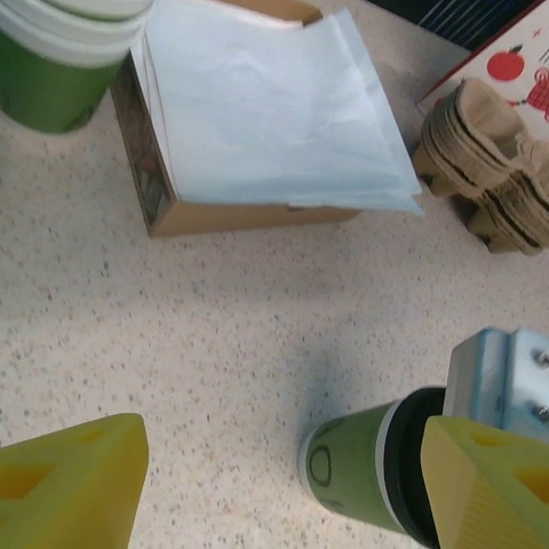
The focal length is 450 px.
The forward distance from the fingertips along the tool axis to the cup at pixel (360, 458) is 4.6 in.
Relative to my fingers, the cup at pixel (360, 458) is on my right.
